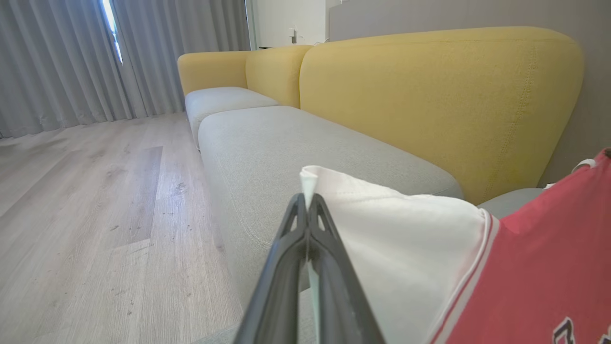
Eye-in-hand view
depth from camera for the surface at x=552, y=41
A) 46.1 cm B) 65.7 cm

A)

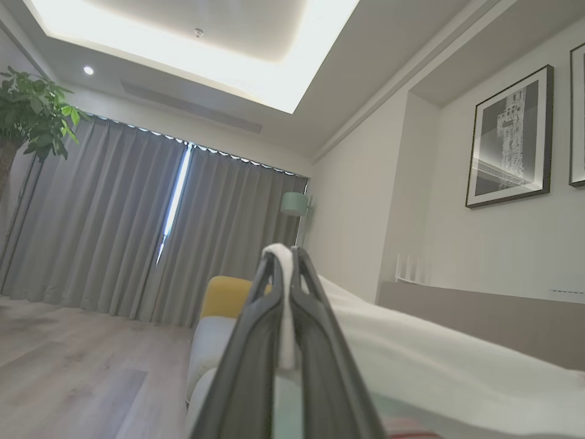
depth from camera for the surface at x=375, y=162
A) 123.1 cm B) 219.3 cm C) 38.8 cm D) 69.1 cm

B)

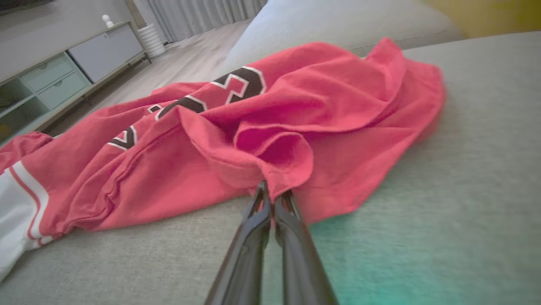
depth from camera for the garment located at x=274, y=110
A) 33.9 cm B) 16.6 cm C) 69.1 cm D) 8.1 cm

B)

